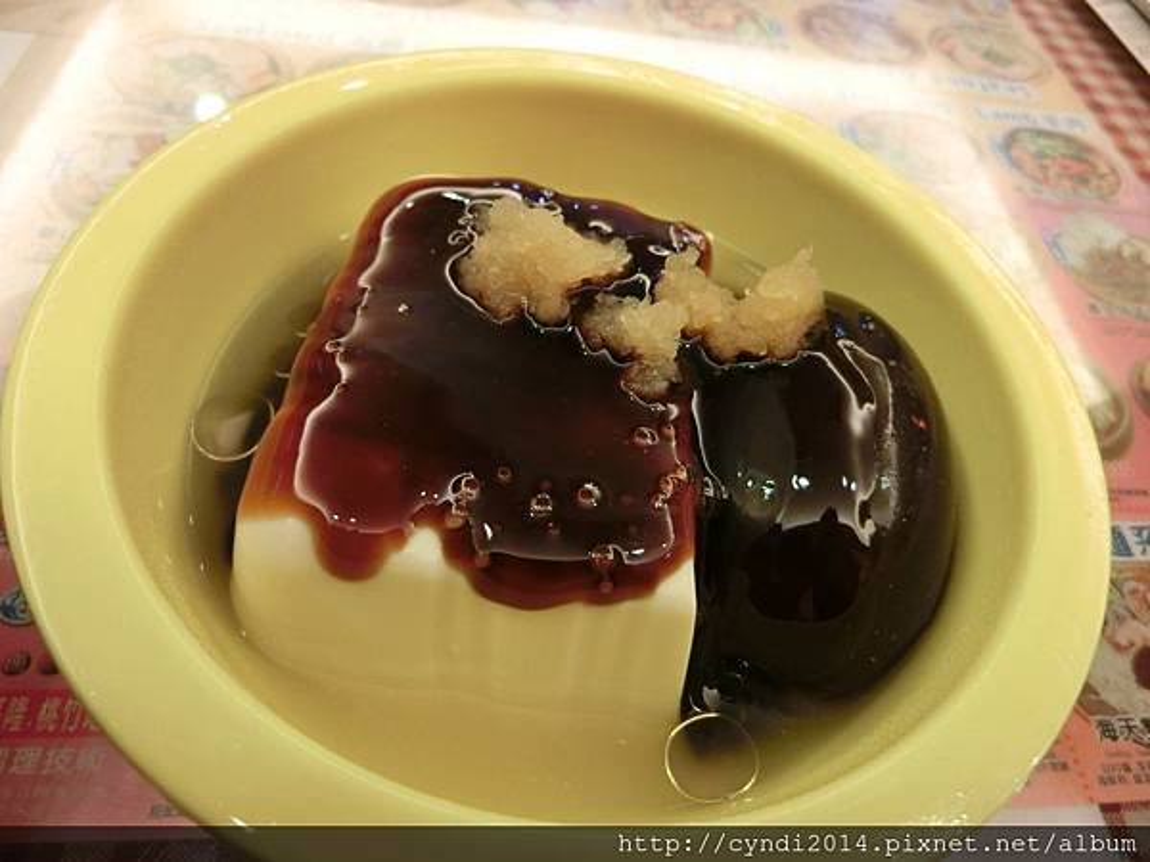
Input: Give the true size of the ginger garnish on tofu @ x=648, y=322 along its longest axis. (Unit: inches)
Output: 2.0
Input: In this picture, how far from the camera is the ginger garnish on tofu @ x=648, y=322? (Unit: inches)
Output: 8.7
Input: The white tofu block @ x=459, y=631 and the ginger garnish on tofu @ x=648, y=322: distance? (Unit: inches)
Output: 2.0
